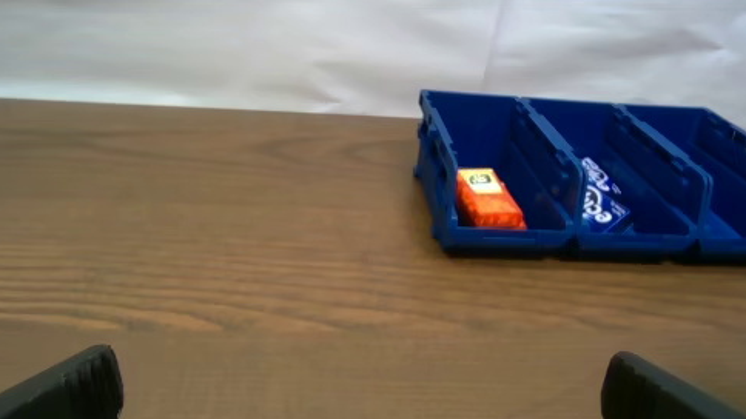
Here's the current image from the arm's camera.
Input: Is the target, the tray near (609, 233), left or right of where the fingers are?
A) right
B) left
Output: A
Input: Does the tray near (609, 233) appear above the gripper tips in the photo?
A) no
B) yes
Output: B
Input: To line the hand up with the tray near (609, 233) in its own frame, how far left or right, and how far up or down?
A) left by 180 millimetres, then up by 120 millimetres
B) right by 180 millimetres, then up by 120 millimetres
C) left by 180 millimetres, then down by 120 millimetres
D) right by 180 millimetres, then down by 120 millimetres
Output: D
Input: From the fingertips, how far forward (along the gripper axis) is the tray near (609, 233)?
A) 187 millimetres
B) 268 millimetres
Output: B
